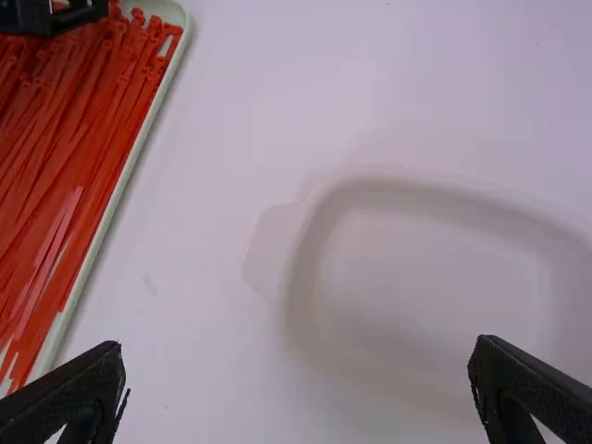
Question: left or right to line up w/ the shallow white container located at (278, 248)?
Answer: left

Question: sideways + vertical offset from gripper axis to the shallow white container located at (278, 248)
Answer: 1.3 cm left, 4.0 cm down

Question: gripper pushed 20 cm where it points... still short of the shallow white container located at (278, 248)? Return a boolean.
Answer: false

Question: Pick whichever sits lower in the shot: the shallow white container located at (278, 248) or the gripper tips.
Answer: the gripper tips

